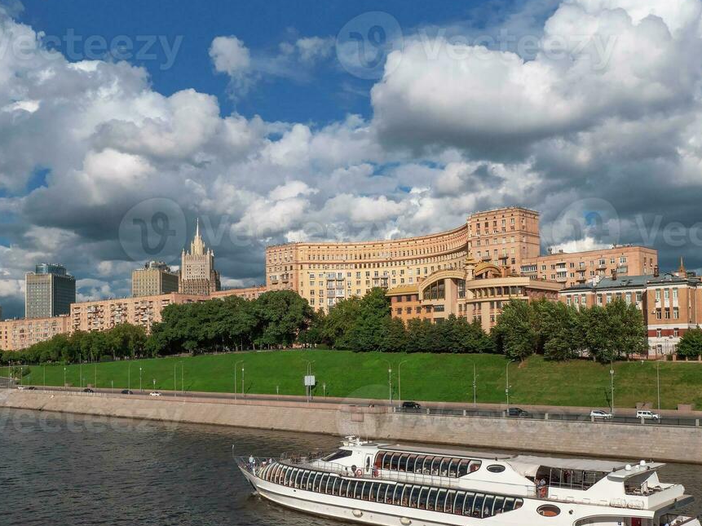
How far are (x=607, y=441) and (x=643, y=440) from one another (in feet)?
10.5

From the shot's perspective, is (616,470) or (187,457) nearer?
(616,470)

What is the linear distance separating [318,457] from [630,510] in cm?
2473

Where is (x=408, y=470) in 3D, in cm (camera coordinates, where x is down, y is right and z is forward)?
(1384, 385, 5043)

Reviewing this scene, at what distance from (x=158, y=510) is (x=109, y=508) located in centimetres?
362

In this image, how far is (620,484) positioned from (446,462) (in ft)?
38.7

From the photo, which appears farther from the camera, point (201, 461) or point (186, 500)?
point (201, 461)

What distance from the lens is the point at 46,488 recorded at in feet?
193

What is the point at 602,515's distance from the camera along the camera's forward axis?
1580 inches

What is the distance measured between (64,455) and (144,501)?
2540cm

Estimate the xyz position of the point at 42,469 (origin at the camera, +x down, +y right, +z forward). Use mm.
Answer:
(18147, -27053, 66978)

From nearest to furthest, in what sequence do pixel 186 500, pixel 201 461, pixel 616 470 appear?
pixel 616 470 → pixel 186 500 → pixel 201 461

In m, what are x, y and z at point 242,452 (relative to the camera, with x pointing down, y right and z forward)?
(18.49, -10.57, 74.18)

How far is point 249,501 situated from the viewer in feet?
180

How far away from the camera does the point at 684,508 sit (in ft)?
153

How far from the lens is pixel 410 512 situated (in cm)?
4713

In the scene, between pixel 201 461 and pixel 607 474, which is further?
pixel 201 461

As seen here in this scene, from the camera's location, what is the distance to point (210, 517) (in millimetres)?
50087

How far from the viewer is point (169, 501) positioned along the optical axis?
176 ft

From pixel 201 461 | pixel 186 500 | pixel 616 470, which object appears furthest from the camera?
pixel 201 461

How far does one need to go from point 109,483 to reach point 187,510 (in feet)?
38.9

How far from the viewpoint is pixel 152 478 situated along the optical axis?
2427 inches

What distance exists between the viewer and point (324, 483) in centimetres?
5200
